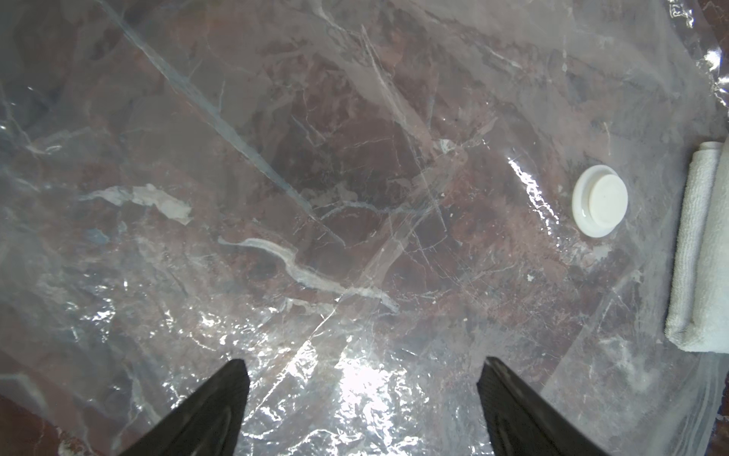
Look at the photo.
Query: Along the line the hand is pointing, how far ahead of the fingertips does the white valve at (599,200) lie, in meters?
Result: 0.123
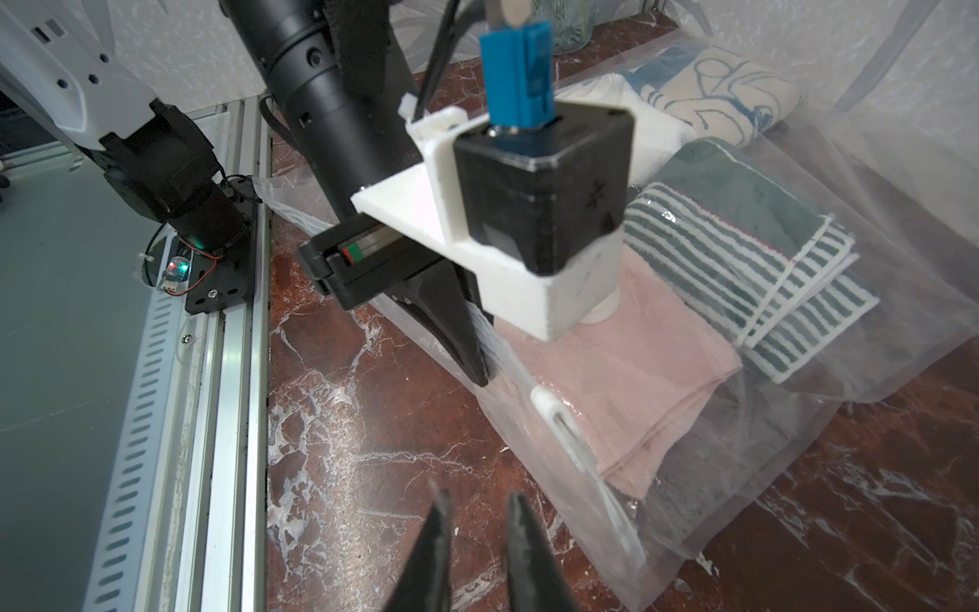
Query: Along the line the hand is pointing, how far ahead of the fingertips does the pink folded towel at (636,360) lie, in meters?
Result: 0.167
